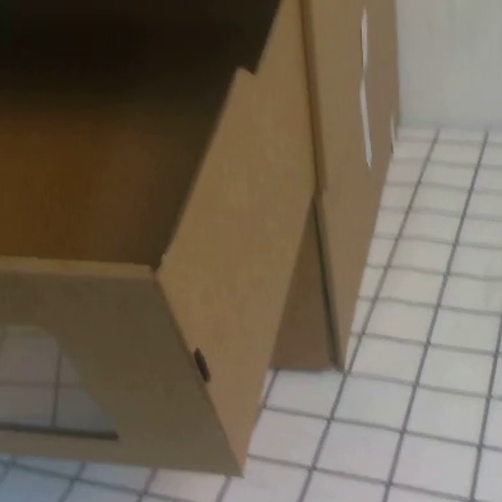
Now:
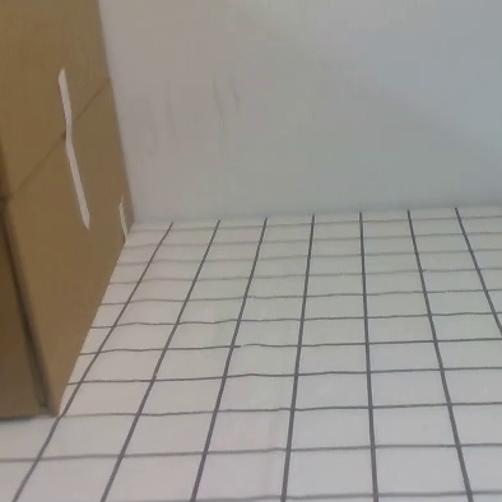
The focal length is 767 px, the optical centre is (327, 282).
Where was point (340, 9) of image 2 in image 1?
out of view
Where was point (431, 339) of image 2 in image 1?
out of view
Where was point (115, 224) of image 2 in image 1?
[387, 140]
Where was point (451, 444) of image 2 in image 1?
out of view
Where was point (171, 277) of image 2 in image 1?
[439, 208]
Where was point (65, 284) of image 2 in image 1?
[354, 243]
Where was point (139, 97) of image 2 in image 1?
[423, 2]
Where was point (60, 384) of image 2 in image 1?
[346, 339]
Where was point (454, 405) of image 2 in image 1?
out of view
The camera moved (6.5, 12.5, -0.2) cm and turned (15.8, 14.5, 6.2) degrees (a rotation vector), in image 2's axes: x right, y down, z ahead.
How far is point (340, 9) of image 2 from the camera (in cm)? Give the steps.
In image 1: out of view, so can't triangulate
Depth ≈ 69.4 cm
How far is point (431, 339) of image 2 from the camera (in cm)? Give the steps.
In image 1: out of view, so can't triangulate
Depth ≈ 54.1 cm
